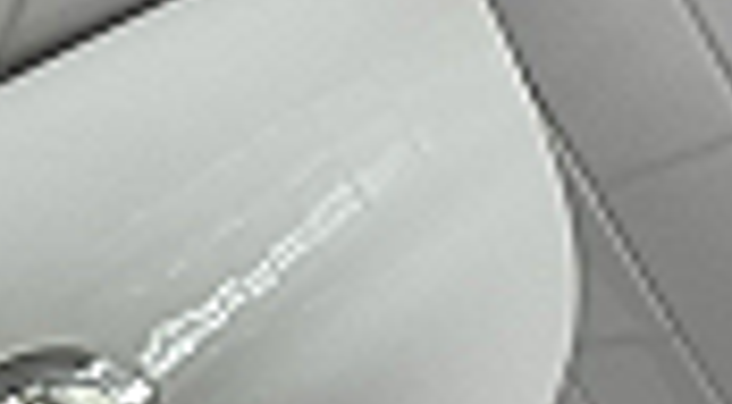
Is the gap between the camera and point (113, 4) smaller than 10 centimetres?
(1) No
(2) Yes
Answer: 1
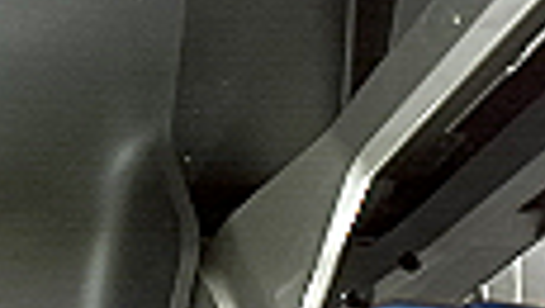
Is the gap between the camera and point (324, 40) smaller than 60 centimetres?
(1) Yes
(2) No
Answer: 1
